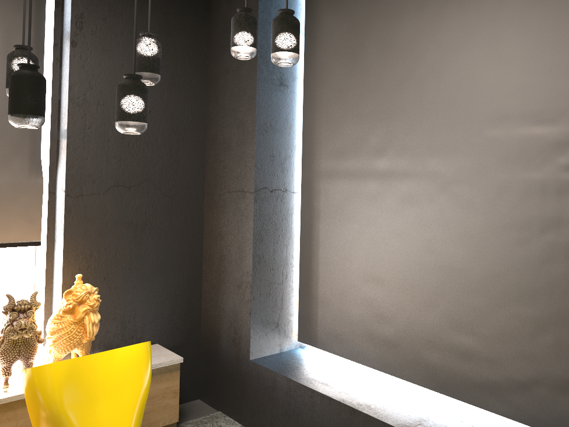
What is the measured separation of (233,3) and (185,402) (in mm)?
3199

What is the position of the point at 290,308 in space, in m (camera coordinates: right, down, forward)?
(0.05, 0.73, 4.05)

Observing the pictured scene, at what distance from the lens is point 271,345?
394 cm

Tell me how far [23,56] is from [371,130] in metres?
2.13

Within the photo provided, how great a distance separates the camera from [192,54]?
412 centimetres

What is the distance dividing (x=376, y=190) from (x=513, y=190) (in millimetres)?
928

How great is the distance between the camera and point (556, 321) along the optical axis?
2.58 metres

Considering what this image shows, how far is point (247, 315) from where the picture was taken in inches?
151

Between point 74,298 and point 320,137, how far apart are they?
198 cm

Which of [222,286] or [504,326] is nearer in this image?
[504,326]

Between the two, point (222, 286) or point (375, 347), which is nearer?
point (375, 347)

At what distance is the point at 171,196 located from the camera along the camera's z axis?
409cm

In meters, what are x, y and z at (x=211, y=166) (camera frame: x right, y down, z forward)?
(-0.59, -0.38, 4.19)

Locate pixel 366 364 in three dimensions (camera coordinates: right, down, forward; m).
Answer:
(0.55, 1.00, 3.54)

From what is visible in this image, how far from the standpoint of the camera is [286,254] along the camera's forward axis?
3.99 m

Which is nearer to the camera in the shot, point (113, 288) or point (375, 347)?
point (375, 347)

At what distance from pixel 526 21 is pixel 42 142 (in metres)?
3.31

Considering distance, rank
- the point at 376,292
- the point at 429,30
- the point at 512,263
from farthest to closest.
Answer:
the point at 376,292
the point at 429,30
the point at 512,263

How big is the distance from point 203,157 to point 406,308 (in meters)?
2.03

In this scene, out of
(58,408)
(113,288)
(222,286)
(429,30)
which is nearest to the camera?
(58,408)

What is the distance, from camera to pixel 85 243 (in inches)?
145

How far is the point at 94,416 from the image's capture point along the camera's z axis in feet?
8.76

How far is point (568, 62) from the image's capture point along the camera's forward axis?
248 centimetres
